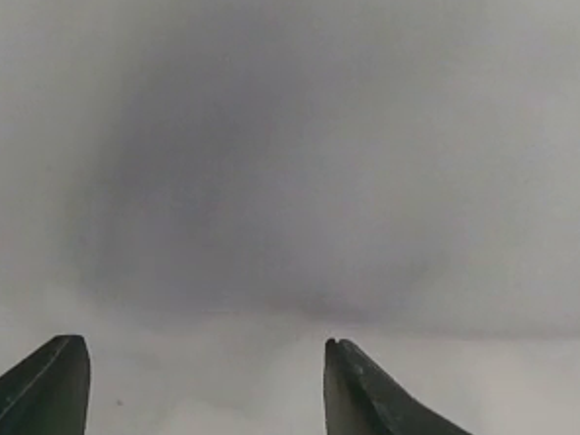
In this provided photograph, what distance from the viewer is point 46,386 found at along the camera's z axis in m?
0.112

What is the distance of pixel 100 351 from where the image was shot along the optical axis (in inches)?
6.91

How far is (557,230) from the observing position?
15.9 centimetres

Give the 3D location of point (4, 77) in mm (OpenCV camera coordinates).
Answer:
(-53, -26, 139)

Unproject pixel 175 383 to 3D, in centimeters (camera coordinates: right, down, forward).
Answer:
(-2.8, 4.0, 18.1)

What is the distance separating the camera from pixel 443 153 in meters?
0.149

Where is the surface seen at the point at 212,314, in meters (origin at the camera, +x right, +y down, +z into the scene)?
(-0.017, 0.022, 0.170)

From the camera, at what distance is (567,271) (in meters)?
0.165

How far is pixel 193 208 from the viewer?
0.508 feet

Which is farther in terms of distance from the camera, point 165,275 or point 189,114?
point 165,275

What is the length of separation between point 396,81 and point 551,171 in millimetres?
37

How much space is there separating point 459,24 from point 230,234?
0.061 m

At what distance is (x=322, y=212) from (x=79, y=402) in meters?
0.060

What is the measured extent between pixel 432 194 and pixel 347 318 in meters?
0.035

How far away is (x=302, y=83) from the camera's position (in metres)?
0.141

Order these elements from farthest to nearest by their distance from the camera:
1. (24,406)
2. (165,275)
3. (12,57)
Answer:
(165,275) > (12,57) > (24,406)

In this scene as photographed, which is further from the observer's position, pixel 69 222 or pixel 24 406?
pixel 69 222

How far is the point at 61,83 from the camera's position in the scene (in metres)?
0.140

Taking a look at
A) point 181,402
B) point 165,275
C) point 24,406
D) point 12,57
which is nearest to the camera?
point 24,406

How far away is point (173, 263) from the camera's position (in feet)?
0.533

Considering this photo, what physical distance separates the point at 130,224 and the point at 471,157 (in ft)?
0.228

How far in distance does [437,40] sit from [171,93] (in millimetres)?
49

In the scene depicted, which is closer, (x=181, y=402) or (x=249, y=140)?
(x=249, y=140)
